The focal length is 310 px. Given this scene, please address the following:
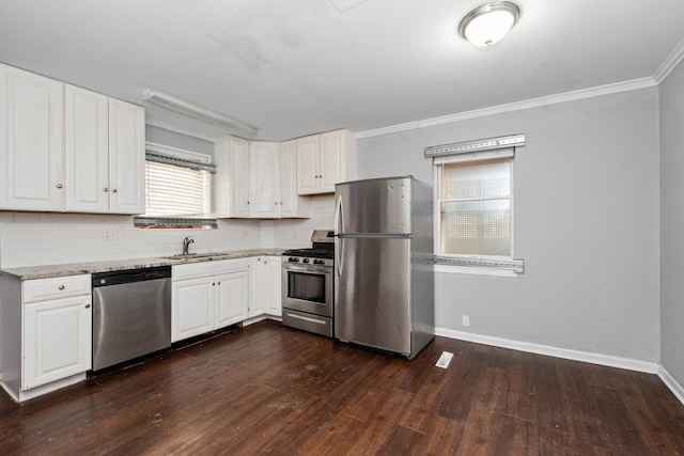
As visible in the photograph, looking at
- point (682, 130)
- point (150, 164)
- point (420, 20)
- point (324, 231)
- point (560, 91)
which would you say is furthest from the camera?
point (324, 231)

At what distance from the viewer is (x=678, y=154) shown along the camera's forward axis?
2.26m

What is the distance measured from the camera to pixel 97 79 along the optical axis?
2527 mm

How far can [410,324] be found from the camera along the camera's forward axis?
2.88 metres

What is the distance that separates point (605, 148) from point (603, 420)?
2171mm

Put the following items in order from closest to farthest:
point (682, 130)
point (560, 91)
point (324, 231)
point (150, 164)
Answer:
point (682, 130) < point (560, 91) < point (150, 164) < point (324, 231)

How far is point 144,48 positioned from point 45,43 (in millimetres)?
608

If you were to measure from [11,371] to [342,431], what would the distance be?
2.50m

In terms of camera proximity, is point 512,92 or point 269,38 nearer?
point 269,38

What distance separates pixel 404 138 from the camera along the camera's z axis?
3.68 metres

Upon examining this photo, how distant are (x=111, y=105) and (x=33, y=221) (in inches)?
47.8

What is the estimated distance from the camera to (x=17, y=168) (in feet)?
7.62

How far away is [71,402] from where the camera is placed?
7.14 ft

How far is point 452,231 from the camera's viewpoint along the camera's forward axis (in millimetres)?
3494

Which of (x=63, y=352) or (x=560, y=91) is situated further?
(x=560, y=91)

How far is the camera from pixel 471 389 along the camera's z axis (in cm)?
234

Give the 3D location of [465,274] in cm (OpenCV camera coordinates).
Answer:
(133, 51, 332)

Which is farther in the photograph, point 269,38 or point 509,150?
point 509,150

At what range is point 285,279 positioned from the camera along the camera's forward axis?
3.83 metres

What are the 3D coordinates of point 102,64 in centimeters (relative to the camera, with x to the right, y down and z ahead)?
(-179, -122, 230)

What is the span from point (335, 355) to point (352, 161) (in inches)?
90.0

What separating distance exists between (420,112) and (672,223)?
2.26 metres

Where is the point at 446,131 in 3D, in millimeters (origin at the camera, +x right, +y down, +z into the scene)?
(1157, -1068, 3428)
